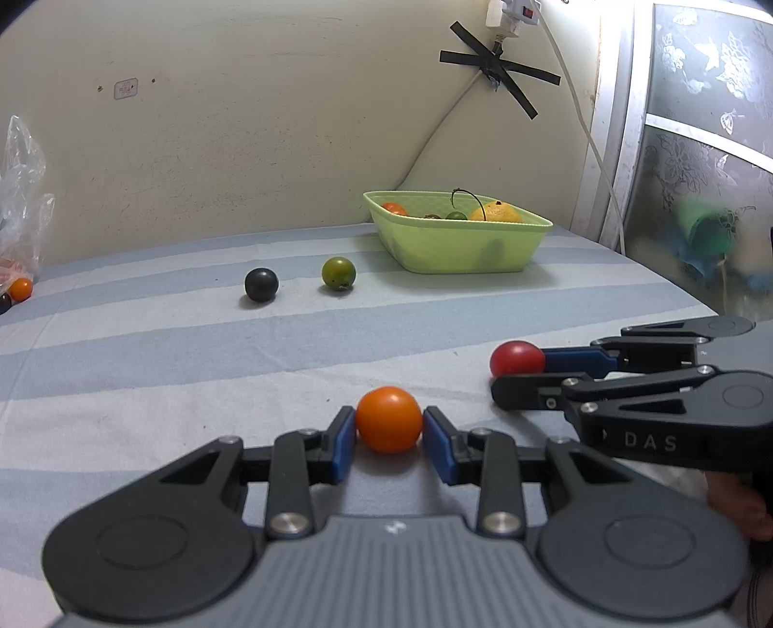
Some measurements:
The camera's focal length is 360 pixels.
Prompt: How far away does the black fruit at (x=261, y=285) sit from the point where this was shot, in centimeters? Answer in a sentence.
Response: The black fruit at (x=261, y=285) appears at a camera distance of 24.5 centimeters.

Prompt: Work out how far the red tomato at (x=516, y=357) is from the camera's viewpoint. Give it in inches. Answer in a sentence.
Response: Along the camera's viewing axis, the red tomato at (x=516, y=357) is 7.2 inches out.

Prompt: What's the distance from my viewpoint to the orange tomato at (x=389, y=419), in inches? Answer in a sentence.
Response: The estimated depth of the orange tomato at (x=389, y=419) from the camera is 5.4 inches.

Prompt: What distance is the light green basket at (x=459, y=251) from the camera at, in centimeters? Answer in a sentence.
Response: The distance from the camera to the light green basket at (x=459, y=251) is 30.3 centimeters.

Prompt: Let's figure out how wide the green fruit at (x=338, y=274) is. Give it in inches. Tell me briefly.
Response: In reality, the green fruit at (x=338, y=274) is 1.0 inches wide.

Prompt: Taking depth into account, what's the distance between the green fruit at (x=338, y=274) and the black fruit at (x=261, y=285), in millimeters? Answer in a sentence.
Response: The green fruit at (x=338, y=274) and the black fruit at (x=261, y=285) sit about 59 millimeters from each other.

